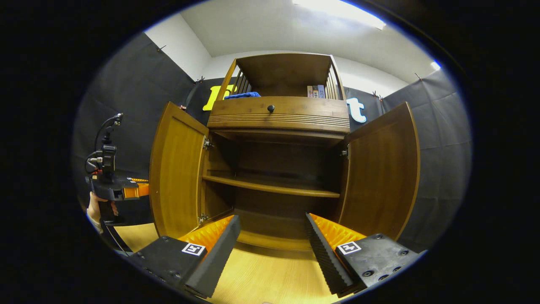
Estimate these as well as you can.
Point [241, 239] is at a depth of 18.4 inches.
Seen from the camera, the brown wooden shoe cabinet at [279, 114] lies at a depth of 18.7 inches.
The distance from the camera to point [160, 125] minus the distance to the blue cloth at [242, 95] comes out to -11.9 inches.
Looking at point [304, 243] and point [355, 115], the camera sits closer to point [304, 243].
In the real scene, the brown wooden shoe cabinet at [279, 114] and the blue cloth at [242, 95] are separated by 9.6 inches, point to point.
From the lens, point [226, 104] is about 21.1 inches away.
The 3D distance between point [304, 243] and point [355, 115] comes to 43.9 inches.
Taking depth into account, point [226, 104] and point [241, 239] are 26.4 inches apart.
